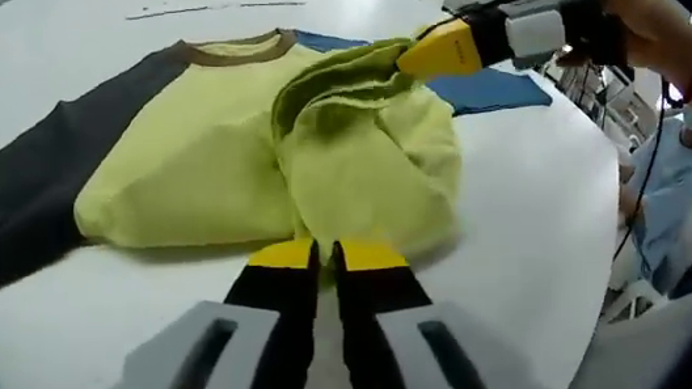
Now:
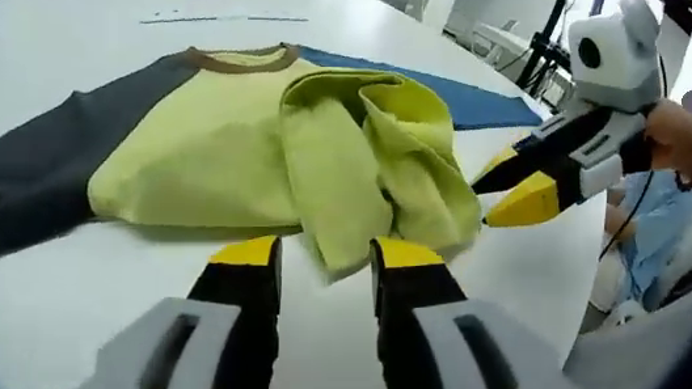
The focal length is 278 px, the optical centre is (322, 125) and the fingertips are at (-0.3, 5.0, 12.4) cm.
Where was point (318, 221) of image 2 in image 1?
[315, 229]
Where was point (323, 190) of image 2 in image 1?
[325, 195]
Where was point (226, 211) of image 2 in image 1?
[218, 226]
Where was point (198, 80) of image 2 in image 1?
[187, 76]
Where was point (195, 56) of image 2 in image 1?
[184, 51]
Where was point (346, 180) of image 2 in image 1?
[345, 180]
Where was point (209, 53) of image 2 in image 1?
[198, 45]
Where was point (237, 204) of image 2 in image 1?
[230, 217]
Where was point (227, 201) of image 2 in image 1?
[219, 213]
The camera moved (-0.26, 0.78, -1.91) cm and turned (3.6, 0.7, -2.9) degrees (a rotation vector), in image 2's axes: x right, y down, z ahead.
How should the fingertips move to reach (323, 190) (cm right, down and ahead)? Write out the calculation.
In image 1: (325, 195)
Lens distortion: small
With the camera's turn undone = (325, 195) rotated by (-3.6, -0.7, 2.9) degrees = (318, 214)
Disparity in y = 214 − 190 = 24 px
Pixels from centre = 214 − 125 = 89 px
Depth = (focal length × move down − pixels from centre × move ahead) ÷ disparity = (278 × 0.78 − 89 × (-1.91)) ÷ 24 = (216.84 − (-169.99)) ÷ 24 = 386.83 ÷ 24 = 16.1 cm
Right of the camera = (x − centre x) × depth ÷ focal length = (323 − 322) × 16.1 ÷ 278 = 0.1 cm
Down from the camera = (y − centre y) × depth ÷ focal length = (190 − 125) × 16.1 ÷ 278 = 3.8 cm
Offset = (right, down, depth) − fingertips = (0.1, 3.8, 16.1) − (-0.3, 5.0, 12.4) = (0.4, -1.2, 3.7) cm
Between the fingers? no
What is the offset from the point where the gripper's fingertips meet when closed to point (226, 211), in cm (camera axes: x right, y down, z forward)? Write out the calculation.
In image 1: (218, 226)
Lens distortion: too large to triangulate
Depth ≈ 13.5 cm
Right of the camera ≈ -5.1 cm
Down from the camera ≈ 4.5 cm
Offset = (right, down, depth) − fingertips = (-5.1, 4.5, 13.5) − (-0.3, 5.0, 12.4) = (-4.8, -0.5, 1.1) cm
Between the fingers? maybe
